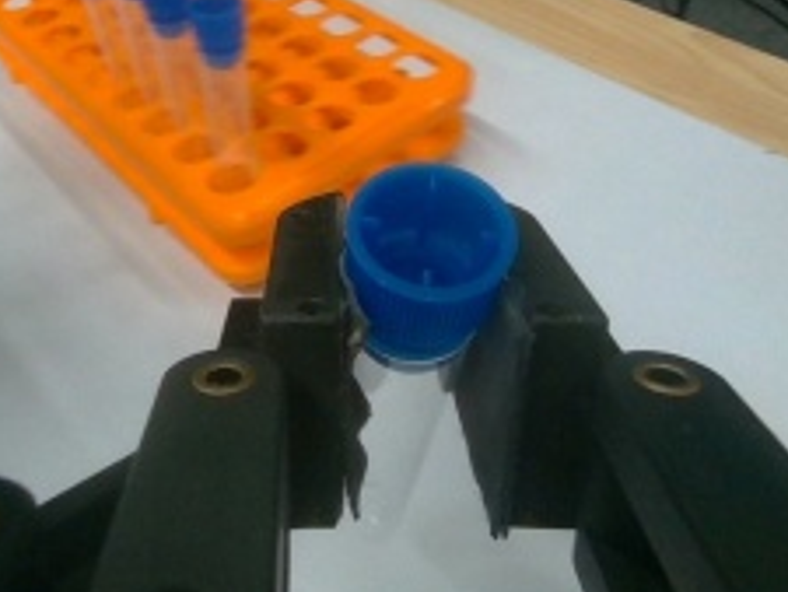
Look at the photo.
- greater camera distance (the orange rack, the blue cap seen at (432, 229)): The orange rack.
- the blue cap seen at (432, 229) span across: 0.7 inches.
